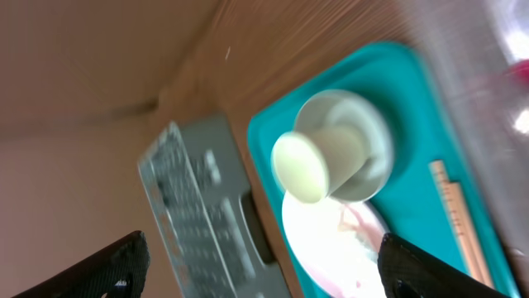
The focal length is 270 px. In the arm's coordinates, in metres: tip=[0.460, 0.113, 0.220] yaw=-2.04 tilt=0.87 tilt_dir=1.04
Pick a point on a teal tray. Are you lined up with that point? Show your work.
Teal tray: at (381, 73)
Spot straight below the gripper: (462, 127)
Error right in the image ≈ -0.079 m
Error up in the image ≈ 0.037 m
Image right, in the arm's axes = (cos(yaw), sin(yaw)) = (cos(-2.04), sin(-2.04)) = (-0.452, -0.892)
Image up, in the arm's axes = (-sin(yaw), cos(yaw)) = (0.892, -0.452)
Move = error right * image right + error up * image up = -0.079 * (-0.452, -0.892) + 0.037 * (0.892, -0.452) = (0.069, 0.054) m
New position = tip + move = (0.460, 0.113) + (0.069, 0.054) = (0.529, 0.167) m
Length of the move = sqrt(0.069^2 + 0.054^2) = 0.088 m
Lined up (within 0.02 m)? 0.088 >= 0.02, so no
